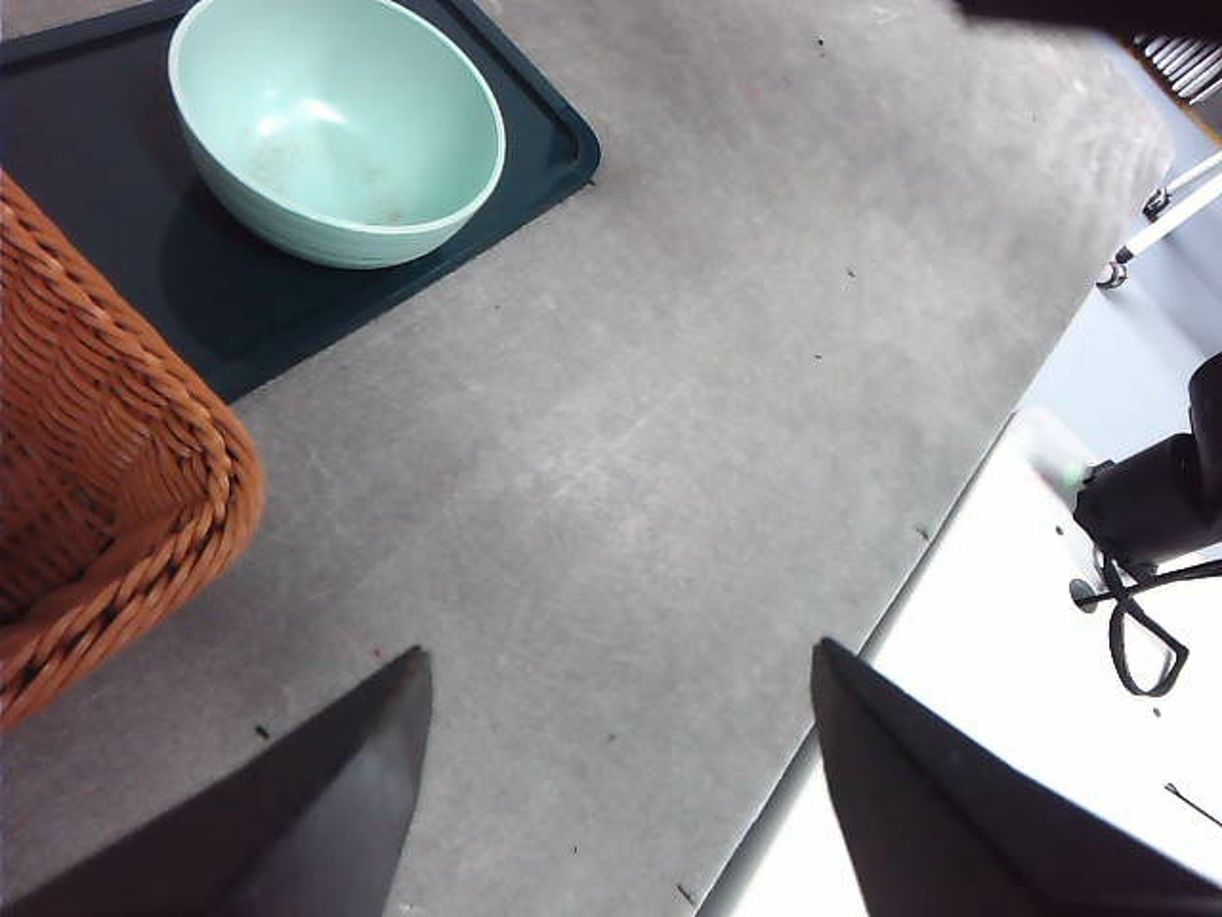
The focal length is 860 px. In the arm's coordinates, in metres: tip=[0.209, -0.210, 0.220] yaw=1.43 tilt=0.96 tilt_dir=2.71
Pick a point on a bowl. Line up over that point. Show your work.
Bowl: pixel (346, 132)
Going straight down, the gripper lands at: (399, 848)
Error right in the image ~ -0.064 m
Error up in the image ~ 0.283 m
Image right, in the arm's axes = (cos(yaw), sin(yaw)) = (cos(1.43), sin(1.43)) = (0.140, 0.990)
Image up, in the arm's axes = (-sin(yaw), cos(yaw)) = (-0.990, 0.140)
Move = error right * image right + error up * image up = -0.064 * (0.140, 0.990) + 0.283 * (-0.990, 0.140) = (-0.289, -0.024) m
New position = tip + move = (0.209, -0.210) + (-0.289, -0.024) = (-0.080, -0.234) m
Distance to move = sqrt((-0.289)**2 + (-0.024)**2) = 0.290 m
Lined up before moving (within 0.02 m)? 0.290 >= 0.02, so no
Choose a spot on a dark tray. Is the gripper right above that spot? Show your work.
Dark tray: pixel (96, 148)
Going straight down, the gripper lands at: (399, 848)
Error right in the image ~ -0.151 m
Error up in the image ~ 0.237 m
Image right, in the arm's axes = (cos(yaw), sin(yaw)) = (cos(1.43), sin(1.43)) = (0.140, 0.990)
Image up, in the arm's axes = (-sin(yaw), cos(yaw)) = (-0.990, 0.140)
Move = error right * image right + error up * image up = -0.151 * (0.140, 0.990) + 0.237 * (-0.990, 0.140) = (-0.256, -0.116) m
New position = tip + move = (0.209, -0.210) + (-0.256, -0.116) = (-0.047, -0.326) m
Distance to move = sqrt((-0.256)**2 + (-0.116)**2) = 0.281 m
Lined up (within 0.02 m)? 0.281 >= 0.02, so no
